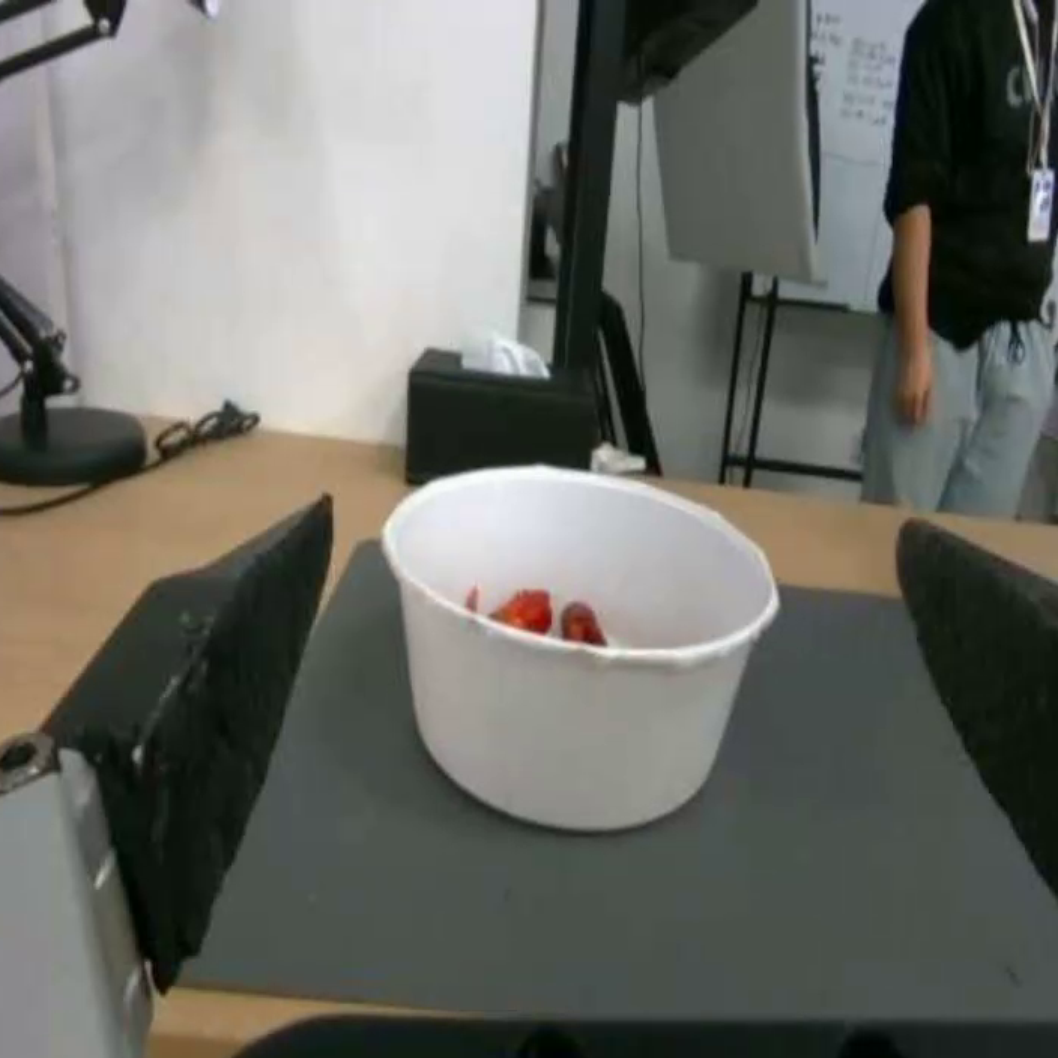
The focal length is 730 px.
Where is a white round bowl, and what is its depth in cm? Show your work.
Pixel: (579, 738)
Endpoints: (392, 571), (729, 712)
Apparent size = √((729 - 392)² + (712 - 571)²) = 365 px
True size ≈ 19.2 cm
Depth = focal length × true size / apparent size = 730 × 19.2 / 365 = 38.4 cm
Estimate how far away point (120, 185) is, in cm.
84.0
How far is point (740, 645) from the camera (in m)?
0.370
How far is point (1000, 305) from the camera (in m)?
1.706
